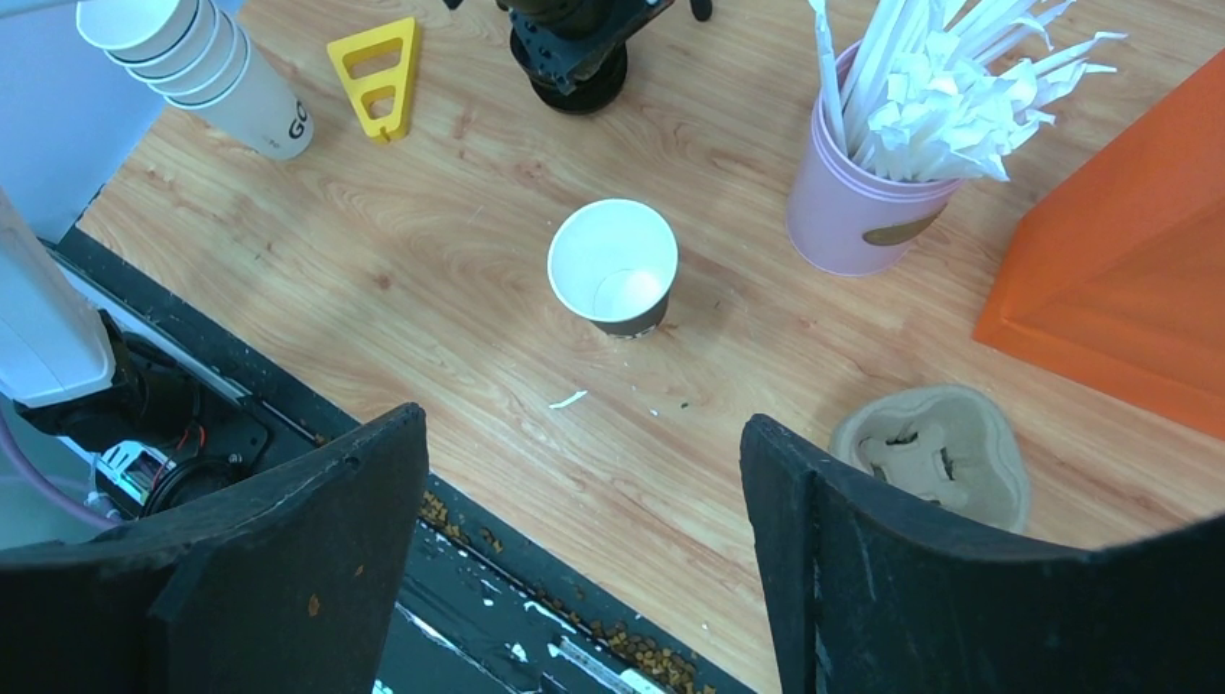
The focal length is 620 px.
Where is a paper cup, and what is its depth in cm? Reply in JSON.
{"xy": [133, 28], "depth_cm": 45.1}
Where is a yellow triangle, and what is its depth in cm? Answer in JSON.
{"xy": [393, 36], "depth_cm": 61.8}
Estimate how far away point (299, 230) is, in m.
0.60
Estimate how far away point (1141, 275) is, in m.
0.32
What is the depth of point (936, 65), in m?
0.30
